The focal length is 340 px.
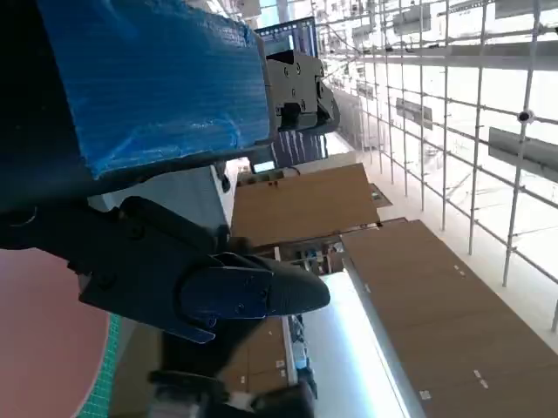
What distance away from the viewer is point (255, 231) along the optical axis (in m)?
3.35

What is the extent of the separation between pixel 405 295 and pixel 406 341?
0.40 m

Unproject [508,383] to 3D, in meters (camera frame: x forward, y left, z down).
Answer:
(1.877, -1.280, 0.957)

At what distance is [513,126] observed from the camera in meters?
2.83

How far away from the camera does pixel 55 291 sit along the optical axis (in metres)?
0.32

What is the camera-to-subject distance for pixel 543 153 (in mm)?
2535

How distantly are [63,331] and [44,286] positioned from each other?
0.05 m

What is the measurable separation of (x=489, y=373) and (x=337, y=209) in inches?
75.08

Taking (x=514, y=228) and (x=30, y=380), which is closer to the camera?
(x=30, y=380)

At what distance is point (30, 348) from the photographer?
0.29m

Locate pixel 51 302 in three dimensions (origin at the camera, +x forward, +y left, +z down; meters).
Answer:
(0.318, 0.213, 0.086)

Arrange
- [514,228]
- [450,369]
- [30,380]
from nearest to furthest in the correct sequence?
[30,380] → [450,369] → [514,228]

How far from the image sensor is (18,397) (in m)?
0.26

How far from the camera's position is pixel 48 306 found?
1.040 ft

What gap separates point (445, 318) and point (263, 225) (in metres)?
1.78

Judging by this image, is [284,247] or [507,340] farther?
[284,247]

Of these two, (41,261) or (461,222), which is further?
(461,222)

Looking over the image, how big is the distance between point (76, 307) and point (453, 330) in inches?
94.36

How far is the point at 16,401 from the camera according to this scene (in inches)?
10.27

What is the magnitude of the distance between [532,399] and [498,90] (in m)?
2.39

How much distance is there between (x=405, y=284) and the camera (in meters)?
2.58

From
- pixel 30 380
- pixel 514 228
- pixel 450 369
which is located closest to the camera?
pixel 30 380

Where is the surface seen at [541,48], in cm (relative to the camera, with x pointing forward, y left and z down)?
(240.3, -187.1, -115.7)
